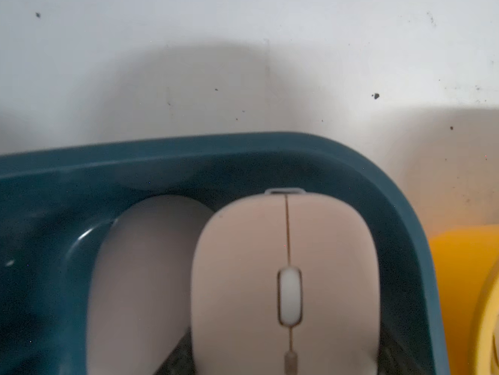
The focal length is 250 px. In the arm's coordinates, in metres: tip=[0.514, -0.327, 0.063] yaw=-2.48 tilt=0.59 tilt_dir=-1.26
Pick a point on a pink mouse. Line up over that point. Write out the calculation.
Pink mouse: at (285, 297)
Where the gripper would land: (287, 329)
Error right in the picture ≈ -0.006 m
Error up in the picture ≈ 0.020 m
Picture right, in the arm's axes = (cos(yaw), sin(yaw)) = (cos(-2.48), sin(-2.48)) = (-0.789, -0.614)
Picture up, in the arm's axes = (-sin(yaw), cos(yaw)) = (0.614, -0.789)
Move = error right × picture right + error up × picture up = -0.006 × (-0.789, -0.614) + 0.020 × (0.614, -0.789) = (0.017, -0.012) m
Goal = tip + move = (0.514, -0.327) + (0.017, -0.012) = (0.531, -0.339) m
Length of the move = √(0.017² + (-0.012)²) = 0.021 m
Lined up already (within 0.02 m)? 0.021 ≥ 0.02, so no
